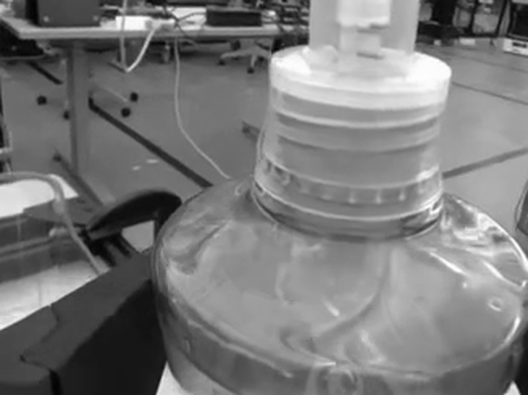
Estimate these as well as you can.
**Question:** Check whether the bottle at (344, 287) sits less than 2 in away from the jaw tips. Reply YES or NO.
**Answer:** YES

